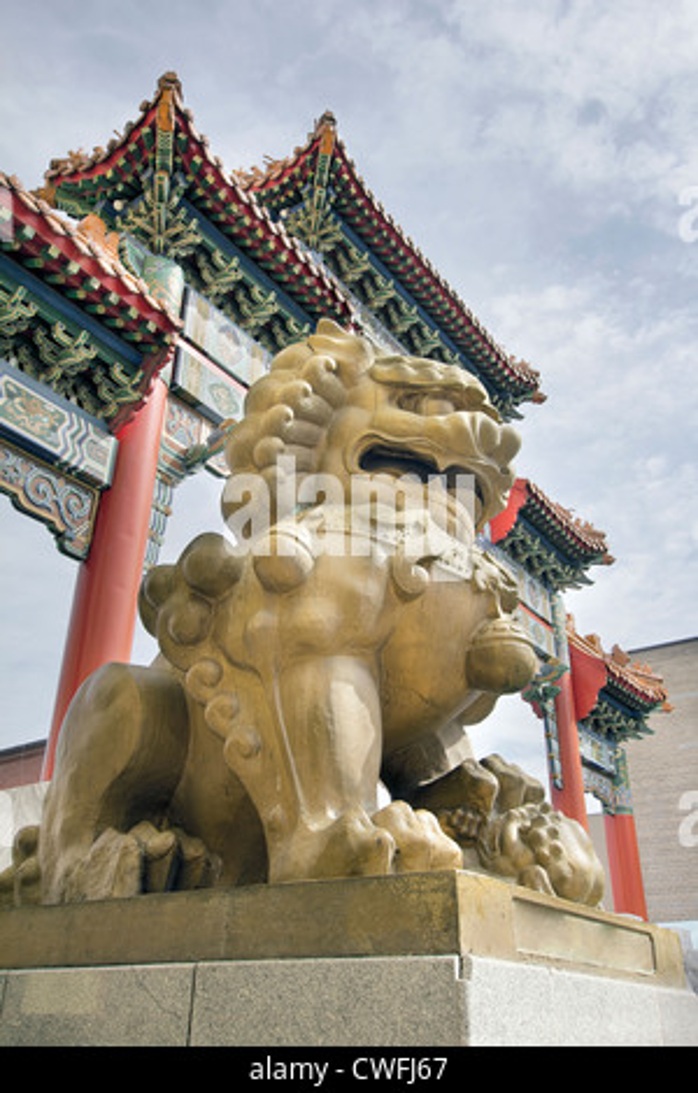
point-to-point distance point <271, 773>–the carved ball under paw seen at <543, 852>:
0.74 metres
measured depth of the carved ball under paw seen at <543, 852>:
2.78 metres
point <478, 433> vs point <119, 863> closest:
point <119, 863>
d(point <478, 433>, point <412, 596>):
0.62 metres
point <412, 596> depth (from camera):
2.93 metres
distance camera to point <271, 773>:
2.73 metres
